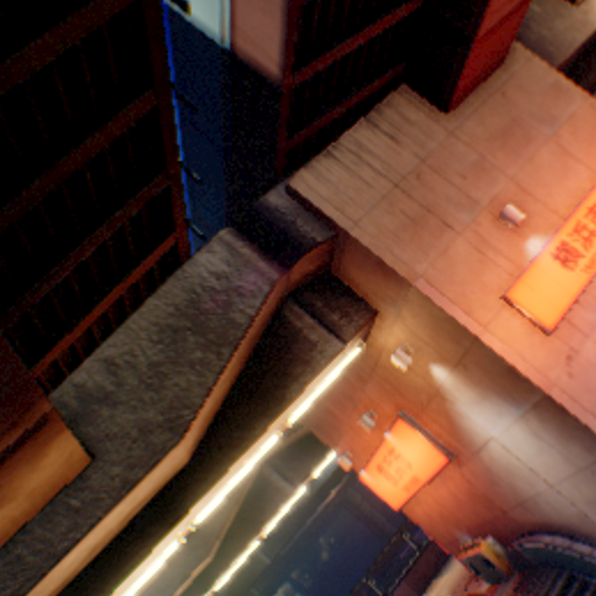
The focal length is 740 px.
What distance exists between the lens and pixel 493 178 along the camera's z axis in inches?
554

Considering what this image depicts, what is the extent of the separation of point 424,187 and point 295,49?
3726mm

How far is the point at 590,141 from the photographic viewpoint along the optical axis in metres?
14.7

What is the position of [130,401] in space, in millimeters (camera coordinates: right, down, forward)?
(-2531, 1604, 12183)

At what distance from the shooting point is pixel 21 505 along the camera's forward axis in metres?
11.0

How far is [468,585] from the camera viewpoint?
2240 cm

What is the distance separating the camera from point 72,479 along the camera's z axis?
11.9 meters

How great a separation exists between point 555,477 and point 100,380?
873 cm

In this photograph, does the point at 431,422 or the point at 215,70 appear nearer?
the point at 215,70

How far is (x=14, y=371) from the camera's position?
817cm

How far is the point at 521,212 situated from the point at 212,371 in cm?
650

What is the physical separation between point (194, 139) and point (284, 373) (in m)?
5.17

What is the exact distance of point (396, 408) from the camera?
17630 millimetres

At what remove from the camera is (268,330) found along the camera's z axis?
1438 centimetres

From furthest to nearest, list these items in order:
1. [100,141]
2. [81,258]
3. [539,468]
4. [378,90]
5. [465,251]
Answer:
[378,90], [539,468], [465,251], [81,258], [100,141]

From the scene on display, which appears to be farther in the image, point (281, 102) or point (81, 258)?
point (281, 102)

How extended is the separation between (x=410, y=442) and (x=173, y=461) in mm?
7420

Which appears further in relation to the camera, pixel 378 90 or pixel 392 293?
pixel 378 90

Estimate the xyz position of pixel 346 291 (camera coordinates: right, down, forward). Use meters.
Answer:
(1.06, -0.16, 14.84)

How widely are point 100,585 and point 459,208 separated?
886cm

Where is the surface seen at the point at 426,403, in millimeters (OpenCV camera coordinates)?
(2950, 2330, 16189)

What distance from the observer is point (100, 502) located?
11.5m

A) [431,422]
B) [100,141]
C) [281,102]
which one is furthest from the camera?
[431,422]
